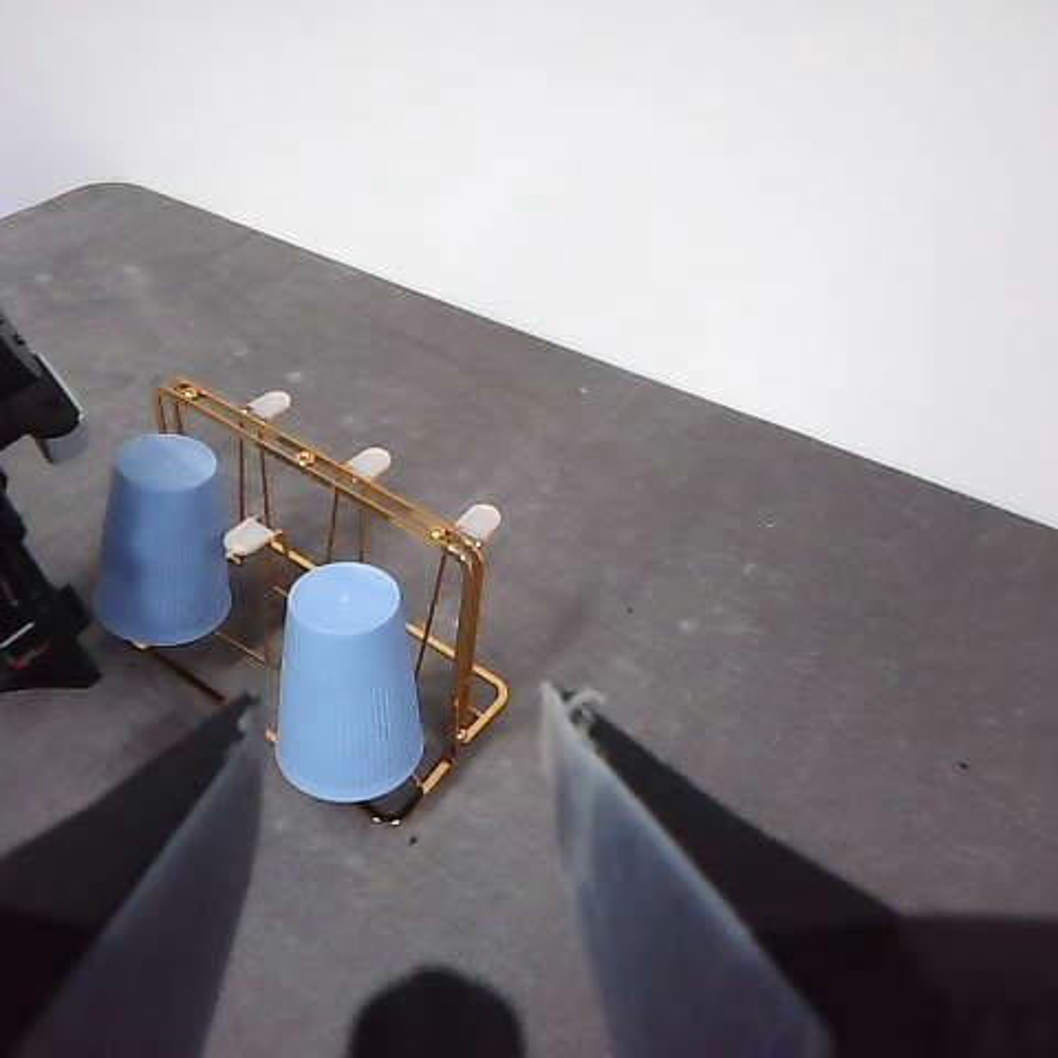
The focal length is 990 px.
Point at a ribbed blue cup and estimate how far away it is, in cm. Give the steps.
Location: (349, 710)
Opposite edges: (349, 563), (349, 801)
Size in the image = 801 - 563 = 238 px
True size ≈ 12.3 cm
Depth = focal length × true size / size in the image = 990 × 12.3 / 238 = 51.2 cm
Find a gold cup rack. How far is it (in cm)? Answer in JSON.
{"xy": [457, 552], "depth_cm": 48.5}
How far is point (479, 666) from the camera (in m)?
0.639
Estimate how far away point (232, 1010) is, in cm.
47.8
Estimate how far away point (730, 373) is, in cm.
86.2
